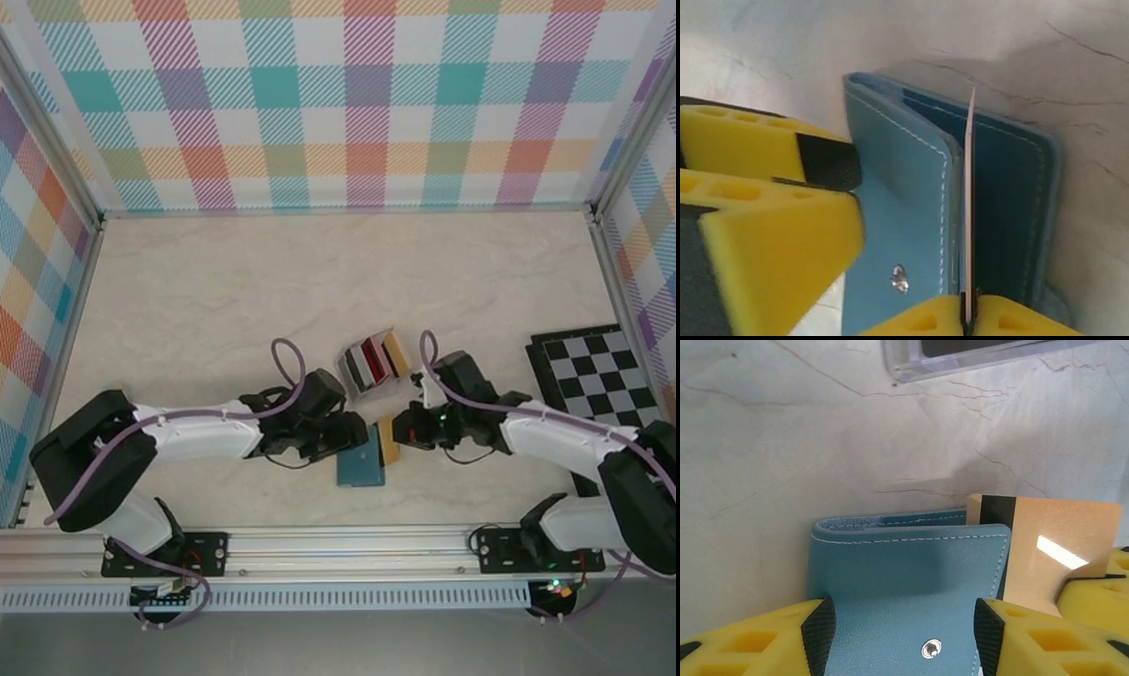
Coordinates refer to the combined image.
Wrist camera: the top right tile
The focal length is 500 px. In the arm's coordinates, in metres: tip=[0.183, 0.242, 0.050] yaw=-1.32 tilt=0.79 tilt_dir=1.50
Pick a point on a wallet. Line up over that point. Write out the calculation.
Wallet: pixel (999, 199)
Spot straight below the gripper: (1086, 251)
Gap right in the picture ≈ -0.024 m
Gap up in the picture ≈ 0.009 m
Picture right, in the arm's axes = (cos(yaw), sin(yaw)) = (cos(-1.32), sin(-1.32)) = (0.248, -0.969)
Picture up, in the arm's axes = (-sin(yaw), cos(yaw)) = (0.969, 0.248)
Move = gap right · picture right + gap up · picture up = -0.024 · (0.248, -0.969) + 0.009 · (0.969, 0.248) = (0.003, 0.025) m
New position = tip + move = (0.183, 0.242) + (0.003, 0.025) = (0.186, 0.267) m
Length of the move = √(0.003² + 0.025²) = 0.025 m
Already lined up (within 0.02 m)? 0.025 ≥ 0.02, so no
